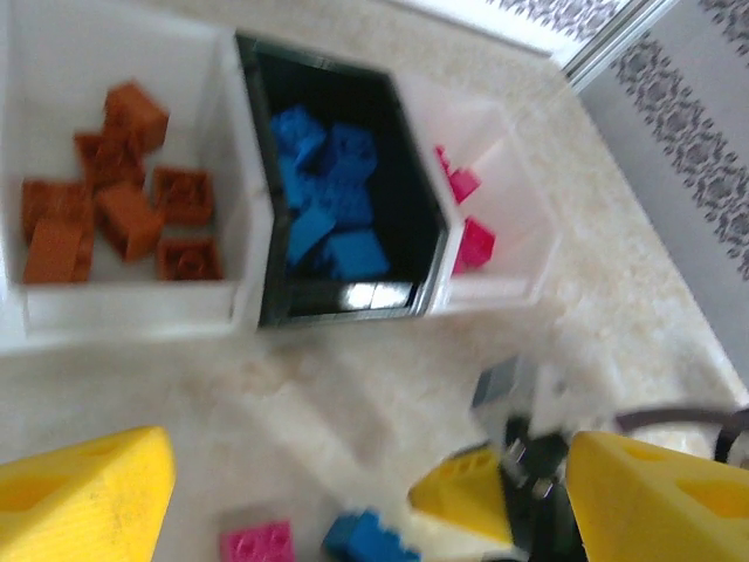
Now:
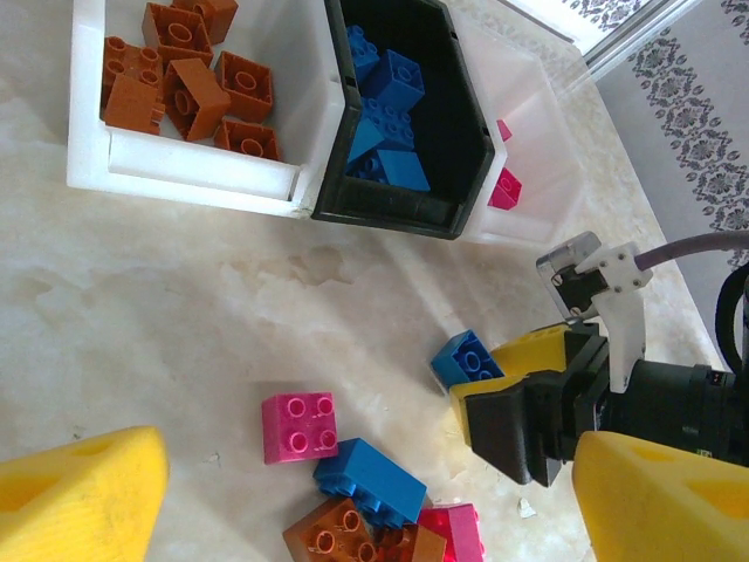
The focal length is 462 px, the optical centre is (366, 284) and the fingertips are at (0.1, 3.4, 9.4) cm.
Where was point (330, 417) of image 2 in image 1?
[287, 547]
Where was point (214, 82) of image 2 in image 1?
[145, 204]
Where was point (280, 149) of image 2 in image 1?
[221, 258]
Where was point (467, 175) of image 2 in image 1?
[425, 251]
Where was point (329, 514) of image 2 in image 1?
out of view
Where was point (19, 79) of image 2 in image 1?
out of view
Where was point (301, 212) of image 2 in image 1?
[245, 326]
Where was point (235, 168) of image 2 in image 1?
[168, 299]
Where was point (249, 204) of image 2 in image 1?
[188, 329]
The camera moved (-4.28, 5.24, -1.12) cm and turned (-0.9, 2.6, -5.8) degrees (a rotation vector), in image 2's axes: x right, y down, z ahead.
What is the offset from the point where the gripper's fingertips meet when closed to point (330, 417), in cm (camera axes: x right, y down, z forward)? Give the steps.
Same point in image 1: (287, 547)
Lens distortion: small
Without the rotation = (287, 547) rotated by (0.9, -2.6, 5.8) degrees = (240, 530)
Shift in y = 530 − 417 = 113 px
Pixels from centre = 530 − 284 = 246 px
Depth = (focal length × move down − pixels from centre × move ahead) / shift = (462 × 5.24 − 246 × (-1.12)) / 113 = (2420.88 − (-275.52)) / 113 = 2696.4 / 113 = 23.9 cm
Right of the camera = (x − centre x) × depth / focal length = (330 − 366) × 23.9 / 462 = -1.9 cm
Down from the camera = (y − centre y) × depth / focal length = (417 − 284) × 23.9 / 462 = 6.9 cm
From the fingertips = (right, down, depth) − fingertips = (-1.9, 6.9, 23.9) − (0.1, 3.4, 9.4) = (-2.0, 3.5, 14.5) cm
If I closed now, would that point be between the fingertips? no
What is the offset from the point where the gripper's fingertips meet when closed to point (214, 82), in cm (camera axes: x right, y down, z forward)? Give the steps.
Same point in image 1: (145, 204)
Lens distortion: small
Without the rotation = (145, 204) rotated by (0.9, -2.6, 5.8) degrees = (128, 171)
Shift in y = 171 − 82 = 89 px
Pixels from centre = 171 − 284 = -113 px
Depth = (focal length × move down − pixels from centre × move ahead) / shift = (462 × 5.24 − (-113) × (-1.12)) / 89 = (2420.88 − 126.56) / 89 = 2294.32 / 89 = 25.8 cm
Right of the camera ≈ -8.5 cm
Down from the camera ≈ -11.4 cm
From the fingertips = (right, down, depth) − fingertips = (-8.5, -11.4, 25.8) − (0.1, 3.4, 9.4) = (-8.6, -14.8, 16.4) cm
If I closed now, would that point be between the fingertips? no
